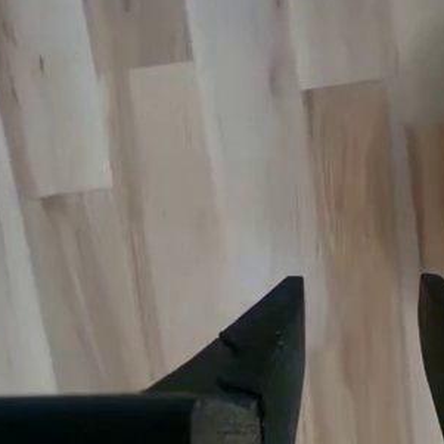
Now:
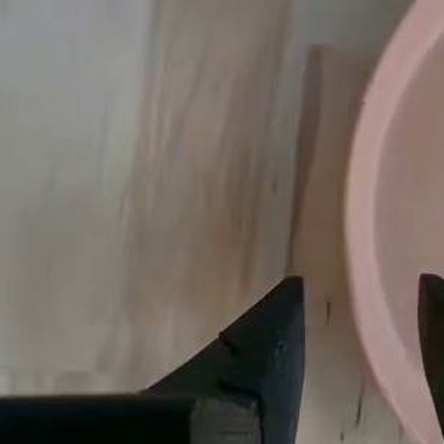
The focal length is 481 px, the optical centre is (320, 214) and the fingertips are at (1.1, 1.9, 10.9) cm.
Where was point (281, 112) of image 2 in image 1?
[397, 172]
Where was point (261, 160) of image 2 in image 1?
[393, 207]
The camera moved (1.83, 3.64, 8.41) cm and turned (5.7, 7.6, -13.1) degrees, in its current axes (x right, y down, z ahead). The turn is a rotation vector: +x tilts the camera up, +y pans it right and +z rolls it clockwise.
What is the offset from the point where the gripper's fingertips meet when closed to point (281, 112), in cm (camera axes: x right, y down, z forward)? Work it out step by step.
In image 1: (397, 172)
Lens distortion: small
With the camera's turn undone = (397, 172) rotated by (-5.7, -7.6, 13.1) degrees = (335, 231)
Parallax in y = 231 - 112 = 119 px
Pixels from centre = 231 - 214 = 17 px
Depth = (focal length * move down - pixels from centre * move ahead) / parallax = (481 * 3.64 - 17 * 8.41) / 119 = (1750.84 - 142.97) / 119 = 1607.87 / 119 = 13.5 cm
Right of the camera = (x - centre x) * depth / focal length = (281 - 320) * 13.5 / 481 = -1.1 cm
Down from the camera = (y - centre y) * depth / focal length = (112 - 214) * 13.5 / 481 = -2.9 cm
Offset = (right, down, depth) - fingertips = (-1.1, -2.9, 13.5) - (1.1, 1.9, 10.9) = (-2.2, -4.8, 2.6) cm
Is that point where the fingertips would close? no
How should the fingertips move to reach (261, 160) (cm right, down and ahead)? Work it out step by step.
In image 1: (393, 207)
Lens distortion: small
With the camera's turn undone = (393, 207) rotated by (-5.7, -7.6, 13.1) degrees = (324, 264)
Parallax in y = 264 - 160 = 104 px
Pixels from centre = 264 - 214 = 50 px
Depth = (focal length * move down - pixels from centre * move ahead) / parallax = (481 * 3.64 - 50 * 8.41) / 104 = (1750.84 - 420.5) / 104 = 1330.34 / 104 = 12.8 cm
Right of the camera = (x - centre x) * depth / focal length = (261 - 320) * 12.8 / 481 = -1.6 cm
Down from the camera = (y - centre y) * depth / focal length = (160 - 214) * 12.8 / 481 = -1.4 cm
Offset = (right, down, depth) - fingertips = (-1.6, -1.4, 12.8) - (1.1, 1.9, 10.9) = (-2.7, -3.3, 1.9) cm
Is that point where the fingertips would close? no
